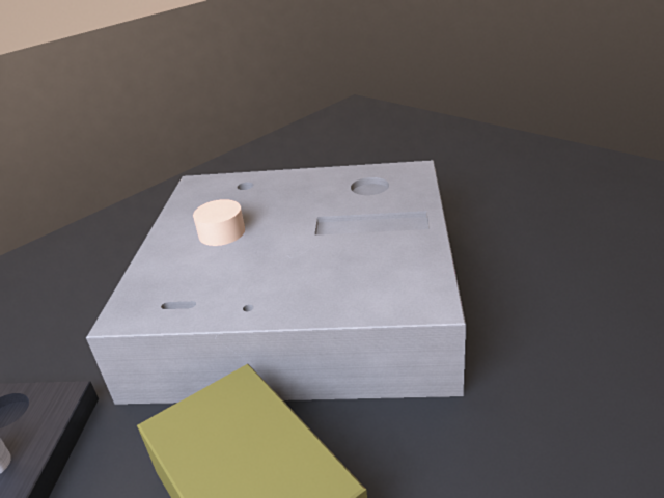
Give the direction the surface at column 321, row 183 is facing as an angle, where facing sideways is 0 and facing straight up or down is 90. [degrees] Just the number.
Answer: 90
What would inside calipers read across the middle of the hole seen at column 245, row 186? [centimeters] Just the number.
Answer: 1
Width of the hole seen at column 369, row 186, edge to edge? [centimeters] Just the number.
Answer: 2
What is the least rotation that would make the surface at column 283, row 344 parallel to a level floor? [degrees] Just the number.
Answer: 90
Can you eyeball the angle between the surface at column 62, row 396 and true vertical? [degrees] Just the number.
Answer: 90
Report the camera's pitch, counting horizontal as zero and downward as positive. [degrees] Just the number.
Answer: 33
